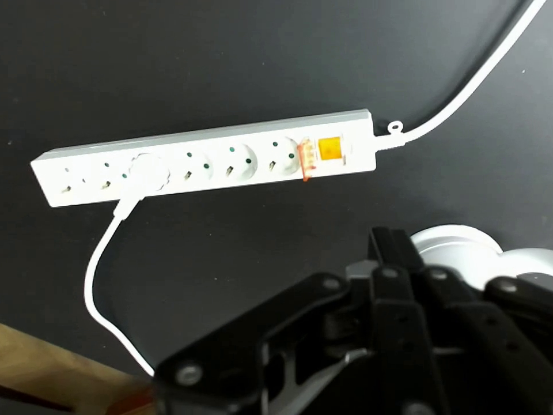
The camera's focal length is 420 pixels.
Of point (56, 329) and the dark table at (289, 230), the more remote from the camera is point (56, 329).
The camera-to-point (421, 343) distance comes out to 8.7 cm.
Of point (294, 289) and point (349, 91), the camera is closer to point (294, 289).
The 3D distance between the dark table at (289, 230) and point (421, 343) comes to 38.1 cm.
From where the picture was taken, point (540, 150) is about 39.4 cm away.
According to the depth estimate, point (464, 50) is 36.6 cm from the camera.
